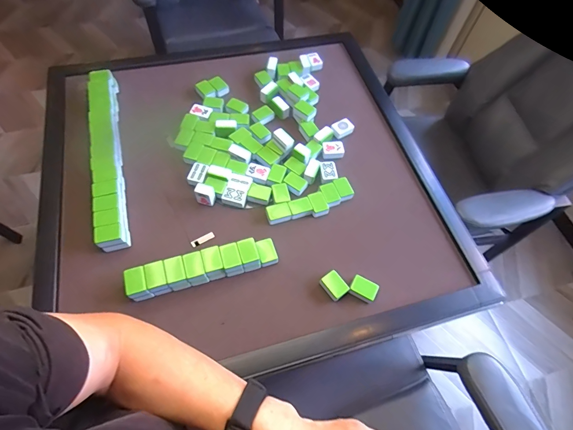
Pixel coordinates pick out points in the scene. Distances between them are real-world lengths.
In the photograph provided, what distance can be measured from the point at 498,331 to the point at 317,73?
3.972 feet

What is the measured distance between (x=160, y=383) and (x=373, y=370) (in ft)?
2.186

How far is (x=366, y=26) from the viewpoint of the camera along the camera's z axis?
2.034 meters

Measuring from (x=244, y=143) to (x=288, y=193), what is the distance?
0.571 ft

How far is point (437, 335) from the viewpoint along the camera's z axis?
1279 mm

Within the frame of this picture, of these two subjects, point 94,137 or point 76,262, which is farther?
point 94,137

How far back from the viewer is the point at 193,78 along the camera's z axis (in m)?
0.968

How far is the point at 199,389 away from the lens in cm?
34.2

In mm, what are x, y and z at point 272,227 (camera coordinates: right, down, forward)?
(-32, 29, 743)

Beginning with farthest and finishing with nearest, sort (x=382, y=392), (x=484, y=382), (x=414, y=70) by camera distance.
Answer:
1. (x=414, y=70)
2. (x=382, y=392)
3. (x=484, y=382)

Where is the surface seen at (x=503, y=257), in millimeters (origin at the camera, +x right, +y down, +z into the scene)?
(951, 184, 1441)

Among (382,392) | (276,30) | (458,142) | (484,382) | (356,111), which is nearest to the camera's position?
(484,382)

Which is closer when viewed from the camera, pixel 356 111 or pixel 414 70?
pixel 356 111

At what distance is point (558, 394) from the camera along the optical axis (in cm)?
122.2

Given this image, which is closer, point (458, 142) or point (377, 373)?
point (377, 373)

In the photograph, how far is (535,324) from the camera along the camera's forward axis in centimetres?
134.1

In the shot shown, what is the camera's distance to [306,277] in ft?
2.283

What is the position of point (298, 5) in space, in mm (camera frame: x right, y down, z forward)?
(75, -1339, 2106)

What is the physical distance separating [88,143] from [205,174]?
272 millimetres

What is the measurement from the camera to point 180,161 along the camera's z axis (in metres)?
0.818

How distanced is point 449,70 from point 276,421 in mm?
1146

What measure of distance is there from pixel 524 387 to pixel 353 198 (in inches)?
43.27

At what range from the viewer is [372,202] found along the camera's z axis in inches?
31.76
